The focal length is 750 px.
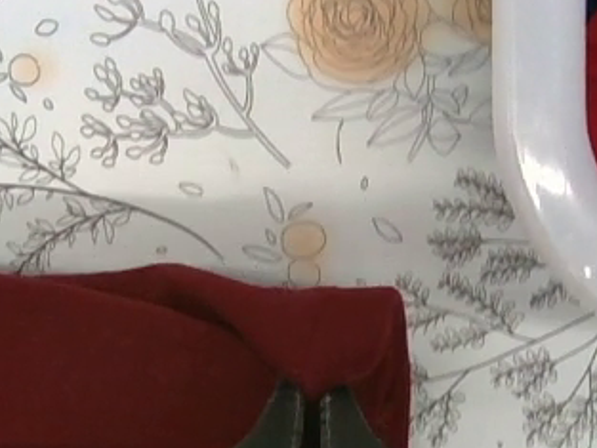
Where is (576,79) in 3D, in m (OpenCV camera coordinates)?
(0.042, -0.021, 0.113)

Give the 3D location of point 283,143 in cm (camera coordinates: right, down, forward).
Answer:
(-0.4, -2.3, 21.8)

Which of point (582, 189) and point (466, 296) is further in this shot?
point (466, 296)

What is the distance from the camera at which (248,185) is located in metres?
0.22

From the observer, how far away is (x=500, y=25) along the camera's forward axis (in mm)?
114

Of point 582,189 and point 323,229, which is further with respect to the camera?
point 323,229

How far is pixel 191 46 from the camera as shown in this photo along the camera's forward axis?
0.22m

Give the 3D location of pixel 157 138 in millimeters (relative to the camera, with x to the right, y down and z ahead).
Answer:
(-40, -24, 220)

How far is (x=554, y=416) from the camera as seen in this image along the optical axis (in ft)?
0.70

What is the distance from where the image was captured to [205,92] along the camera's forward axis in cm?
22.0

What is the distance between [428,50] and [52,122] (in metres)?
0.11

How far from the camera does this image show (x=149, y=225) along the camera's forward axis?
0.719ft

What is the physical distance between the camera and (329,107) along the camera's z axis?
21.8 cm

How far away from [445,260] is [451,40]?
0.06 meters

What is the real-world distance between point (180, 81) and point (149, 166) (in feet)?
0.09

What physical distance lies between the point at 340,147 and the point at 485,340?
7.0cm

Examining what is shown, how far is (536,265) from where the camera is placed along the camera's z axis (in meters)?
0.21

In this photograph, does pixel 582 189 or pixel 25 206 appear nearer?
pixel 582 189

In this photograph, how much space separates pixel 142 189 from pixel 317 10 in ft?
0.23

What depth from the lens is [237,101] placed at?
0.22 m

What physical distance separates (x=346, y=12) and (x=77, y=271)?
10.8 centimetres
